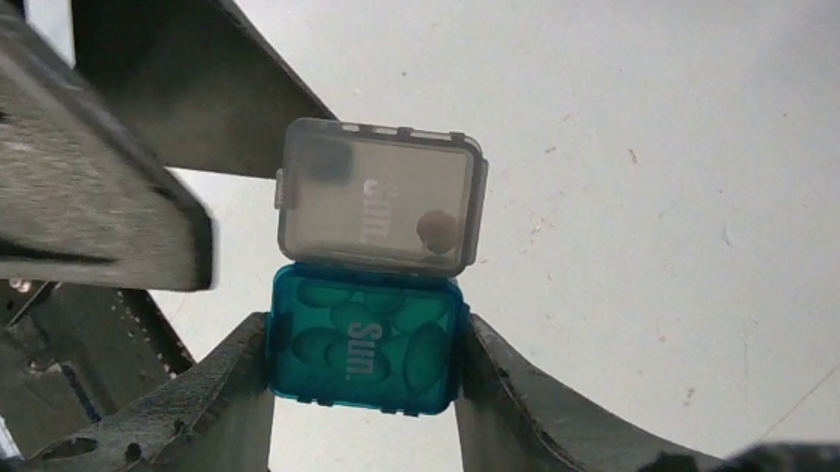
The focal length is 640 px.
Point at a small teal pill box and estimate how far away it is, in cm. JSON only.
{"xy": [366, 327], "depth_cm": 12.9}
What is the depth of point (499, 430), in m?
0.097
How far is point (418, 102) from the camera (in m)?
0.339
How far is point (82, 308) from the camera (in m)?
0.398
